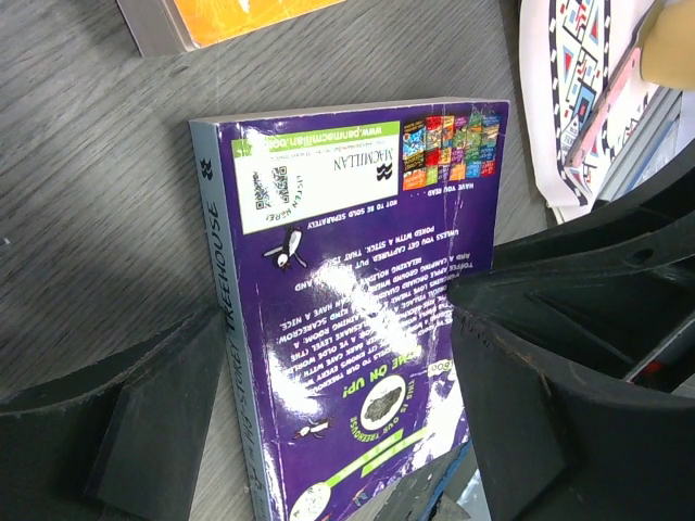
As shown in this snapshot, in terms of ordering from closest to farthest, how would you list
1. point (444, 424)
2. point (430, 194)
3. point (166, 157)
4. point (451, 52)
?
1. point (166, 157)
2. point (430, 194)
3. point (451, 52)
4. point (444, 424)

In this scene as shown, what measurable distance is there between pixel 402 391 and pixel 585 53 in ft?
0.850

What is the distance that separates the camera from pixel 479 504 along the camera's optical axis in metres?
0.393

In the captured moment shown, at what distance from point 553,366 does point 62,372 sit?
0.435ft

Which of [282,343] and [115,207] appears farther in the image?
[282,343]

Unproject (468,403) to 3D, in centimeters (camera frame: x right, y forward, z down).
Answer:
(3.6, 12.8, 4.2)

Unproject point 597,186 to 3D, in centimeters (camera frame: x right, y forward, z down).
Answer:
(21.6, 36.6, -6.6)

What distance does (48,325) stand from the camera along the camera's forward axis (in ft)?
0.387

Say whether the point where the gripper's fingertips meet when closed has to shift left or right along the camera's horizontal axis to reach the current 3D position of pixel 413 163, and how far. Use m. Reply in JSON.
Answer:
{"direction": "right", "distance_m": 0.028}

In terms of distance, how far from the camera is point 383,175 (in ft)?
0.514

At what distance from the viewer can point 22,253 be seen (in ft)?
0.358

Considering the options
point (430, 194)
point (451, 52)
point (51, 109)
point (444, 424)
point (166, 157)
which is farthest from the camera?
point (444, 424)

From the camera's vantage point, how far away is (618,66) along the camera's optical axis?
0.335m

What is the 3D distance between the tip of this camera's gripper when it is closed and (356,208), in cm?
3.9

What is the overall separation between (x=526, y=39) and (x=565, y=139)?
10.1cm

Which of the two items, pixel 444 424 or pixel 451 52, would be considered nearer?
pixel 451 52

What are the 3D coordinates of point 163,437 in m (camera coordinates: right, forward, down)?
(-0.042, 0.095, 0.040)

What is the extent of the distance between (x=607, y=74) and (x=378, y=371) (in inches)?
11.80

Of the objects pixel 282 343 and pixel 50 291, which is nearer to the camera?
pixel 50 291

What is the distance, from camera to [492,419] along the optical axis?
0.108 metres

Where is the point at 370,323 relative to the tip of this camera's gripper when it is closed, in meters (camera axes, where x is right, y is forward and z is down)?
(0.013, 0.028, 0.007)

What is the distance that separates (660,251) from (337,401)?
0.135 m

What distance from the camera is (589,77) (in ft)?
0.994

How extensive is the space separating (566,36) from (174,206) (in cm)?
26.1

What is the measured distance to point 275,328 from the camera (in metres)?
0.148

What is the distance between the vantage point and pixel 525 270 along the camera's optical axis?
0.185 m

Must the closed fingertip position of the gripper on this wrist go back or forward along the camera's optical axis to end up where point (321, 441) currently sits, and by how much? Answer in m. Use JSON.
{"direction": "forward", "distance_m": 0.034}
